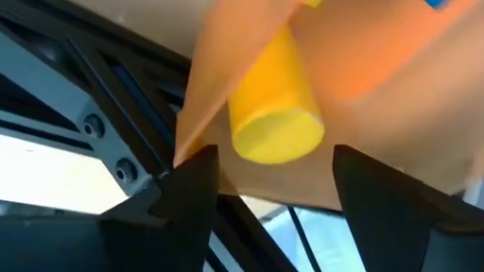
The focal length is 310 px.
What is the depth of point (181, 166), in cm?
8.3
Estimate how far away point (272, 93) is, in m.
0.09
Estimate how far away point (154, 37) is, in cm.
14.0
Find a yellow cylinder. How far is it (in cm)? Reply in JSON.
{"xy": [273, 110], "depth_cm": 8.8}
